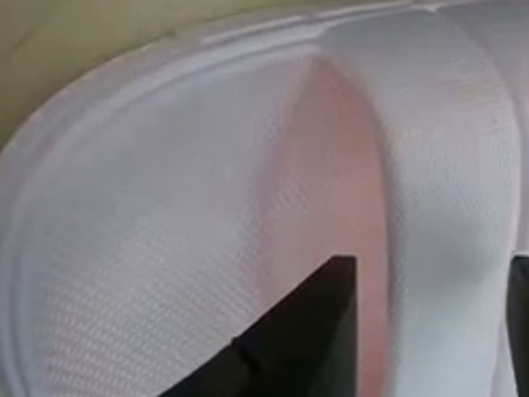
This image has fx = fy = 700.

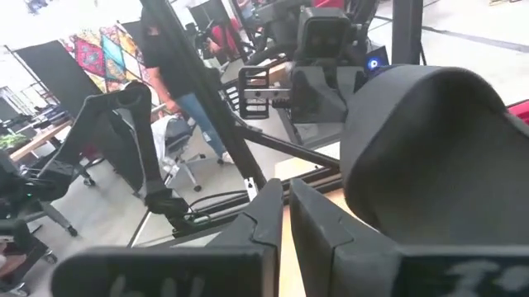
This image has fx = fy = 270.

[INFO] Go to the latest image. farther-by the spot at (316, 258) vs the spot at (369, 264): 26mm
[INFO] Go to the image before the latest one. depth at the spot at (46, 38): 101mm
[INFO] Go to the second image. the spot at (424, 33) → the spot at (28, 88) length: 4788mm
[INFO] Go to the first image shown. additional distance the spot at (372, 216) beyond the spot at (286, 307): 34mm
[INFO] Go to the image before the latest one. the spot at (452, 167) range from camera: 108mm
